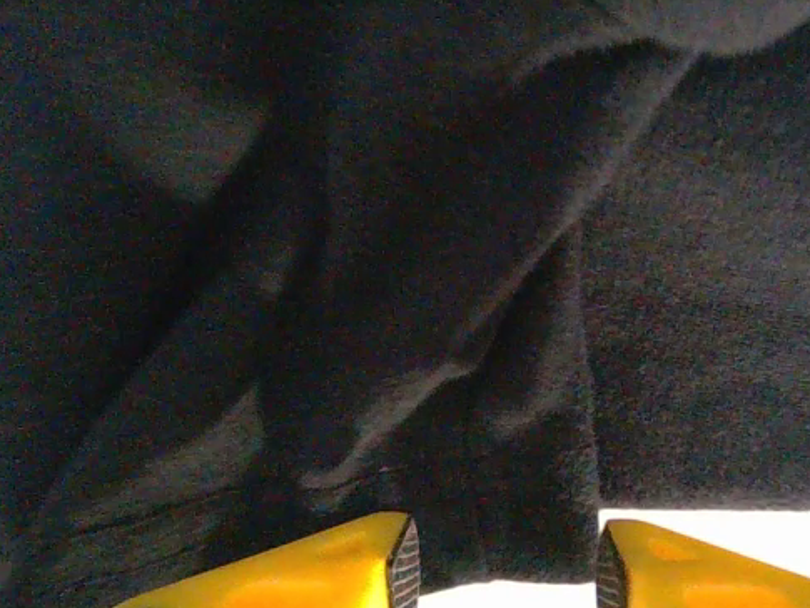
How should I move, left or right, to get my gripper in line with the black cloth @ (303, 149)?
left
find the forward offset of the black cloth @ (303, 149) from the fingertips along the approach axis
~1 cm
